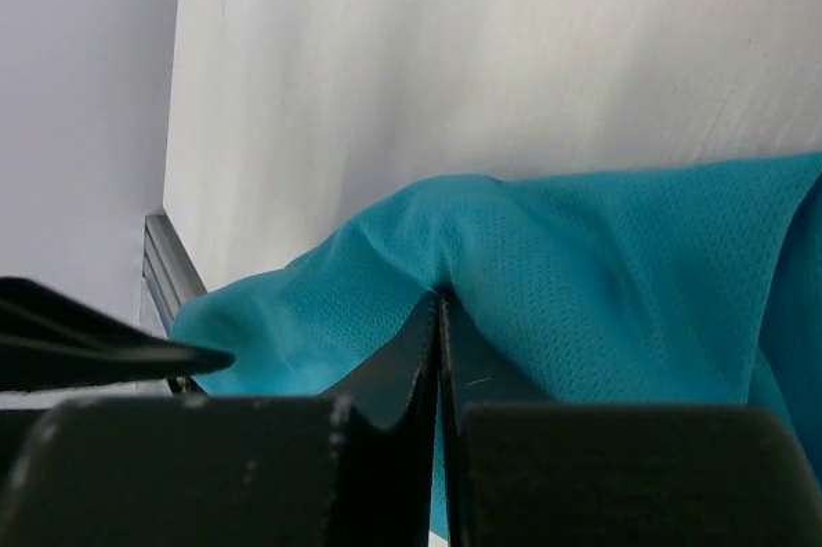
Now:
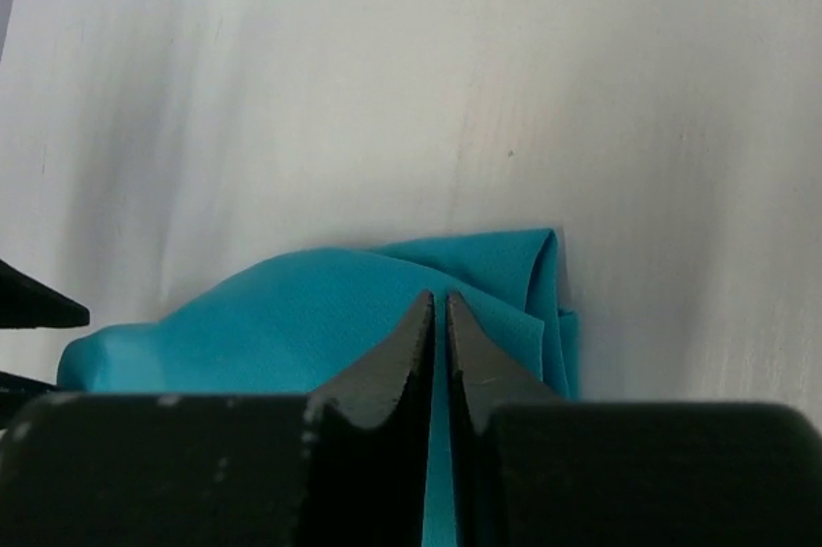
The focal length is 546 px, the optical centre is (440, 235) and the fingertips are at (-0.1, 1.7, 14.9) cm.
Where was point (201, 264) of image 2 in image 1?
[369, 178]
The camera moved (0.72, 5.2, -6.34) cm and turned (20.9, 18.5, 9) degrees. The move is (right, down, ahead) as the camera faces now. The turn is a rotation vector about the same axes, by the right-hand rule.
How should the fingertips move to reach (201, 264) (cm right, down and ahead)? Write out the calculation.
In image 1: (369, 178)
Lens distortion: small
Corrected for the turn = (369, 178) rotated by (-20.9, -18.5, -9) degrees = (175, 416)
Shift in y = 416 - 264 = 152 px
Pixels from centre = 416 - 235 = 181 px
Depth = (focal length · move down - pixels from centre · move ahead) / shift = (546 · 5.2 - 181 · (-6.34)) / 152 = (2839.2 - (-1147.54)) / 152 = 3986.74 / 152 = 26.2 cm
Right of the camera = (x - centre x) · depth / focal length = (201 - 440) · 26.2 / 546 = -11.5 cm
Down from the camera = (y - centre y) · depth / focal length = (264 - 235) · 26.2 / 546 = 1.4 cm
Offset = (right, down, depth) - fingertips = (-11.5, 1.4, 26.2) - (-0.1, 1.7, 14.9) = (-11.4, -0.3, 11.3) cm
Is that point where the fingertips would close? no
